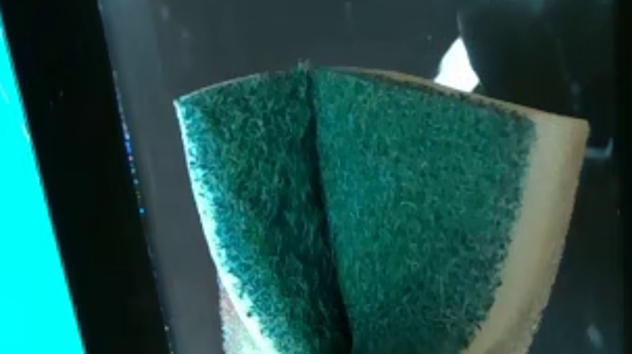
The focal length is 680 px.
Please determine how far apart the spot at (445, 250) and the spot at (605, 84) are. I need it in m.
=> approximately 0.121 meters
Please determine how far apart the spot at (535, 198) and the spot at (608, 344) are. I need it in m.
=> approximately 0.137 meters
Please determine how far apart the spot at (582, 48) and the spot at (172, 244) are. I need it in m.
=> approximately 0.163 meters
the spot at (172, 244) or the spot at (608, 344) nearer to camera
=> the spot at (608, 344)
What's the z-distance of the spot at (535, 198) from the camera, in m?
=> approximately 0.094 meters
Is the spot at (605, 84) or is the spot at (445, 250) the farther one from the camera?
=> the spot at (605, 84)
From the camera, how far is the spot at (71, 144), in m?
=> approximately 0.233 meters
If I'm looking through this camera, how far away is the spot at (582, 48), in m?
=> approximately 0.185 meters
